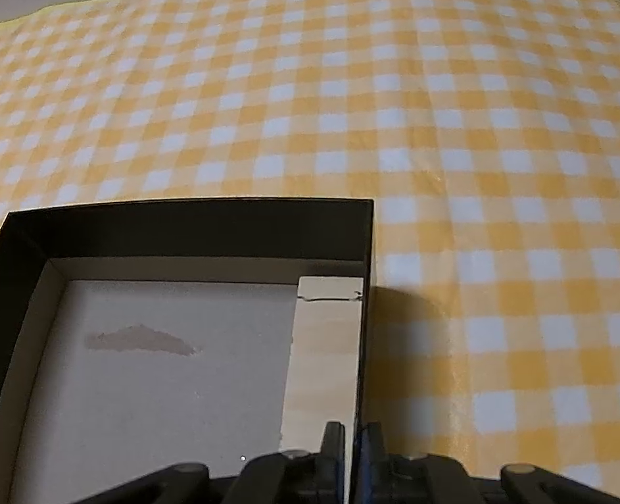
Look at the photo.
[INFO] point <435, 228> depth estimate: 0.268 meters
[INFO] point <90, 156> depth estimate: 0.354 meters
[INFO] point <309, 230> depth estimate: 0.222 meters
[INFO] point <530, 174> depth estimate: 0.282 meters
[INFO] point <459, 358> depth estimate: 0.226 meters
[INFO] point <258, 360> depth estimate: 0.235 meters
